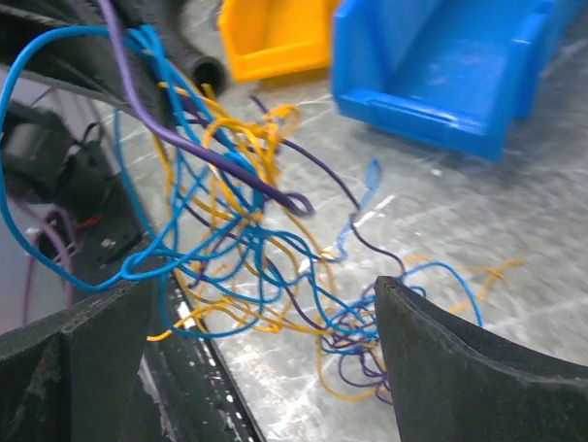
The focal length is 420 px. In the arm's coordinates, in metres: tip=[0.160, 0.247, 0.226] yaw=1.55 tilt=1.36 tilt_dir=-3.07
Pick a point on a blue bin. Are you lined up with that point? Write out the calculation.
Blue bin: pixel (441, 60)
Spot straight below the gripper: (380, 372)
Offset right in the image ≈ 0.092 m
Offset up in the image ≈ 0.291 m
Image right, in the arm's axes = (cos(yaw), sin(yaw)) = (cos(1.55), sin(1.55)) = (0.021, 1.000)
Image up, in the arm's axes = (-sin(yaw), cos(yaw)) = (-1.000, 0.021)
Move = offset right × image right + offset up × image up = 0.092 × (0.021, 1.000) + 0.291 × (-1.000, 0.021) = (-0.289, 0.098) m
Goal = tip + move = (0.160, 0.247) + (-0.289, 0.098) = (-0.129, 0.345) m
Distance to move = √((-0.289)² + 0.098²) = 0.305 m
Lined up (within 0.02 m)? 0.305 ≥ 0.02, so no
